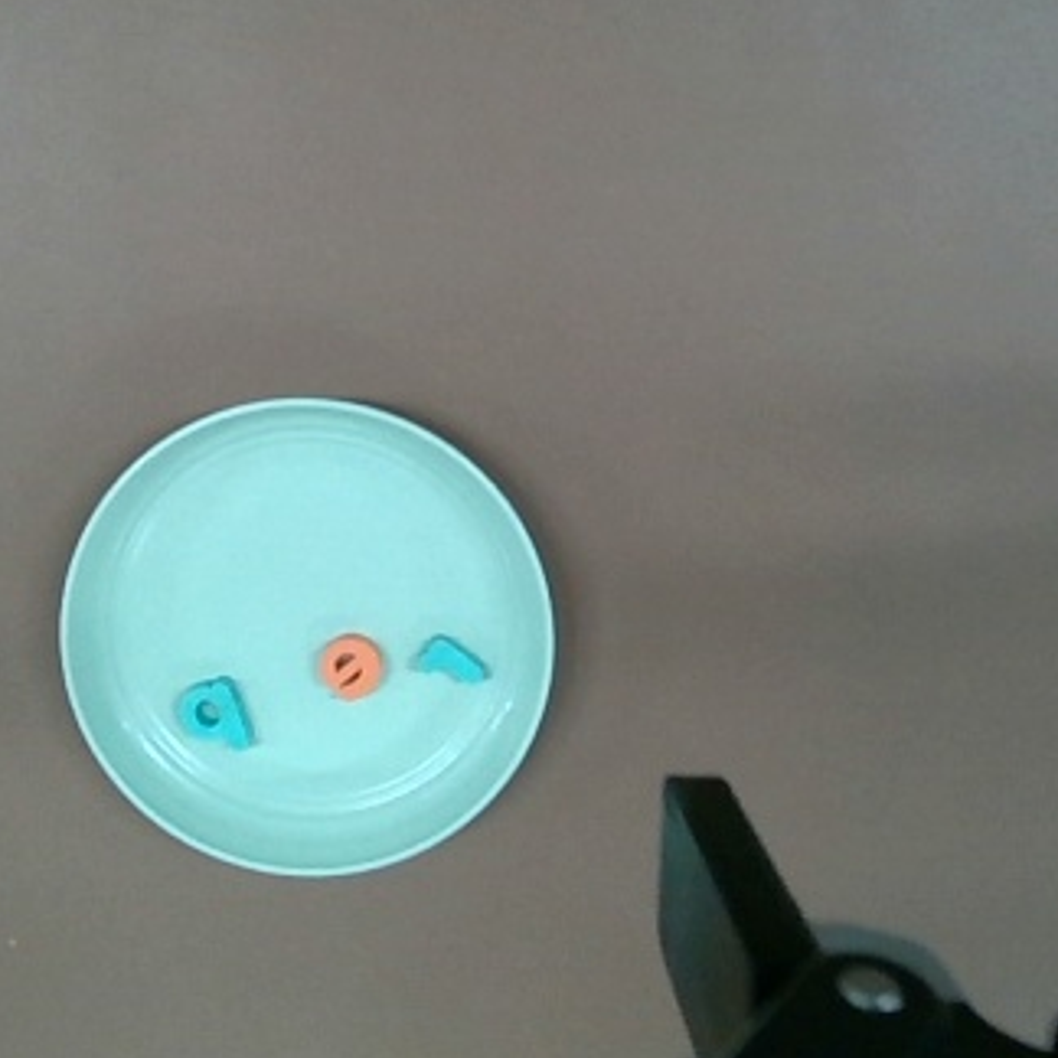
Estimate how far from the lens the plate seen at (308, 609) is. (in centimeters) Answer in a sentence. The estimated depth of the plate seen at (308, 609) from the camera is 52.3 centimeters.
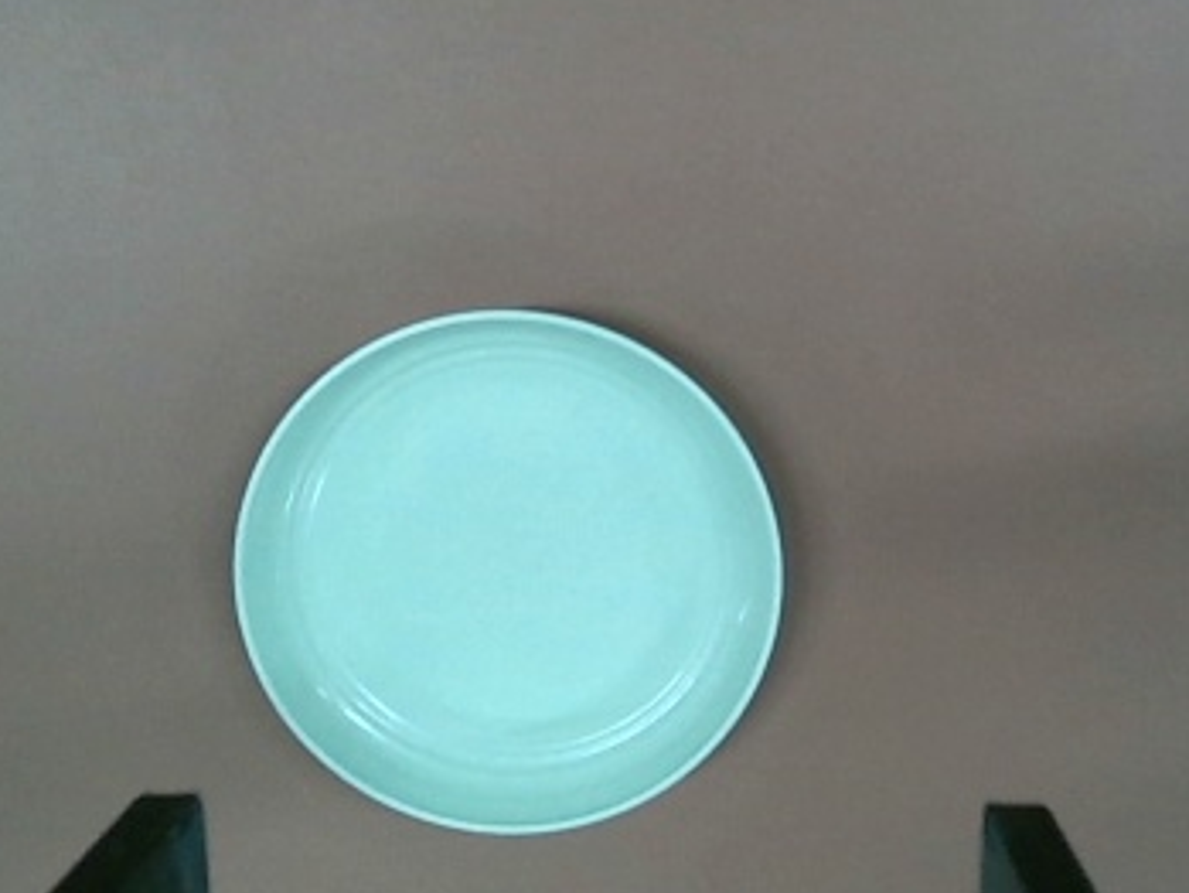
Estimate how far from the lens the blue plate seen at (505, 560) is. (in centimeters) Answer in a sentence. The estimated depth of the blue plate seen at (505, 560) from the camera is 49.6 centimeters.
